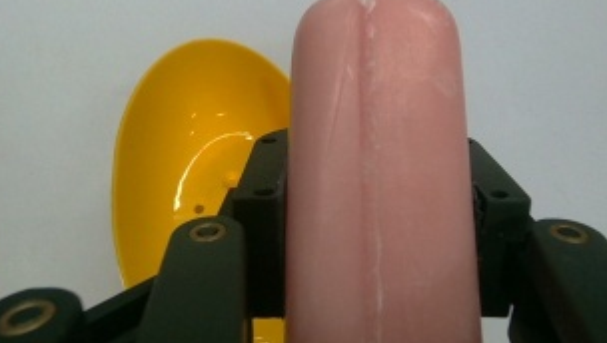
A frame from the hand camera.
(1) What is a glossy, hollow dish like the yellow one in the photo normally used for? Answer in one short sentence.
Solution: It is normally used to hold food or small items.
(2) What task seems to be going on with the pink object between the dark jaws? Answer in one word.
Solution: Gripping
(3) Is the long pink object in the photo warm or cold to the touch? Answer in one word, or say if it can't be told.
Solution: Unknown
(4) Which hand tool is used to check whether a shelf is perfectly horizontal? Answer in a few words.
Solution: A spirit level
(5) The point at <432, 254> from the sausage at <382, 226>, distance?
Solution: around 0.9cm
